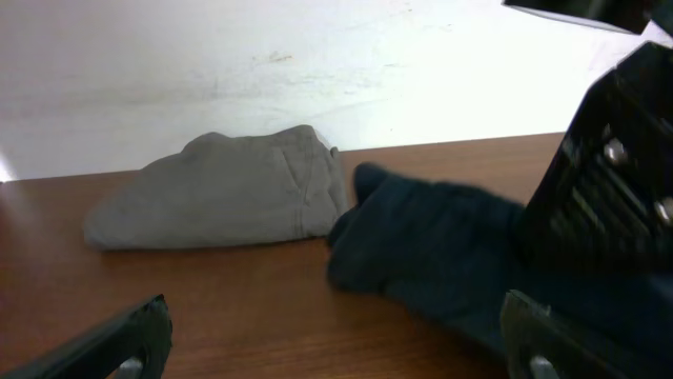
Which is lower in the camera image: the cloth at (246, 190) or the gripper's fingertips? The gripper's fingertips
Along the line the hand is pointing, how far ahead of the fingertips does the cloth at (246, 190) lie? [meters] 0.343 metres
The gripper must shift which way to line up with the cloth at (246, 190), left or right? Left
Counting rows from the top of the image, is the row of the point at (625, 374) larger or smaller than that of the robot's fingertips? Larger
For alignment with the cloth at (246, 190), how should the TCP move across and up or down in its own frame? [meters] 0.123 metres to the left, then 0.130 metres down
